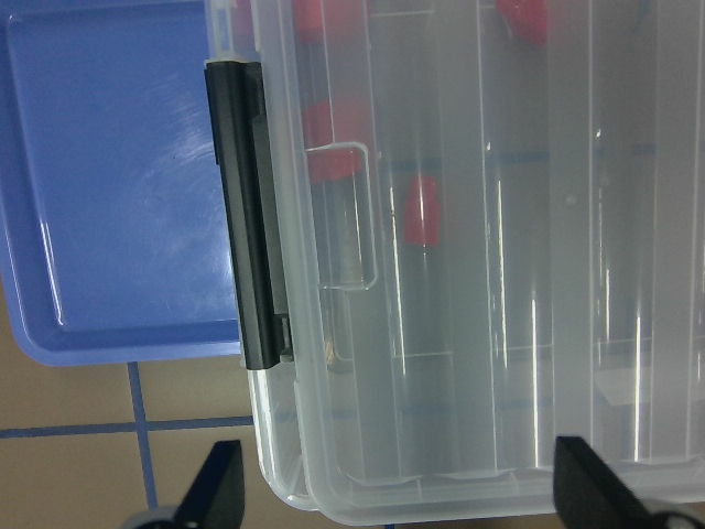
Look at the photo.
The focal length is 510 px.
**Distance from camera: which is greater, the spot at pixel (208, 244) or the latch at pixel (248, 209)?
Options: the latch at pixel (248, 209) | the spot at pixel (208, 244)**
the spot at pixel (208, 244)

